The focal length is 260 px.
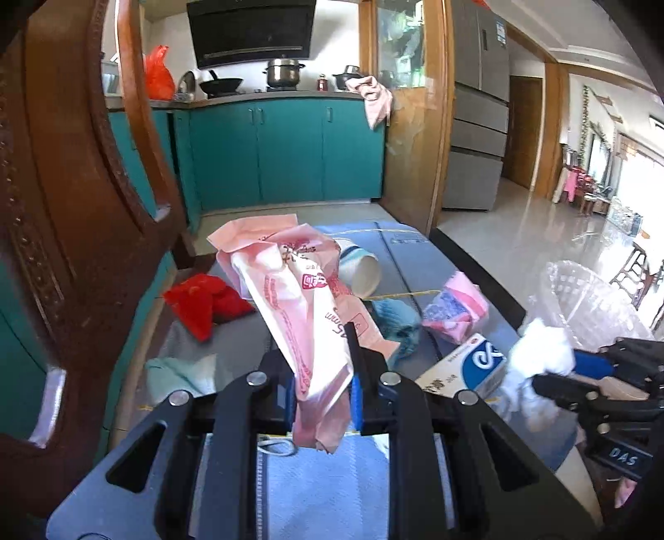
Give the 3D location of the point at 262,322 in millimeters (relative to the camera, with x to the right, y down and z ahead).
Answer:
(-63, 59, 263)

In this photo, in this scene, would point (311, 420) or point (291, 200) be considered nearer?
point (311, 420)

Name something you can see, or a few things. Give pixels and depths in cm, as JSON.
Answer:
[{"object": "red bag", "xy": [203, 301], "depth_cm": 24.2}, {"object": "crumpled pink plastic wrapper", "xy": [299, 299], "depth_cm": 11.1}]

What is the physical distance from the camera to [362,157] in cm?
158.6

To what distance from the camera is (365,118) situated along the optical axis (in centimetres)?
143.3

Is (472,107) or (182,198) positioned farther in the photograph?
(472,107)

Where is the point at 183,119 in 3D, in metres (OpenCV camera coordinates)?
(-0.764, -0.819, 1.084)

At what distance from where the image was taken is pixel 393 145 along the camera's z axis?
1.472 metres

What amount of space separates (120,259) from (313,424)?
21.4cm

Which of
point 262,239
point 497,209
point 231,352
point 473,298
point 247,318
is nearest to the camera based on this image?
point 262,239

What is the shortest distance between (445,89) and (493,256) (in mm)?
947

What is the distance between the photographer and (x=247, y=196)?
5.200ft

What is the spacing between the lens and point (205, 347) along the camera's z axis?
229 mm

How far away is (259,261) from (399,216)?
155.0cm

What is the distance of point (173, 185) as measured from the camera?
1.040 feet

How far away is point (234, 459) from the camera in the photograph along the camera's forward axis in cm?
4.4

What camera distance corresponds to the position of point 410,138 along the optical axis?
4.176ft

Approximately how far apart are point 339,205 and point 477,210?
1.204 meters
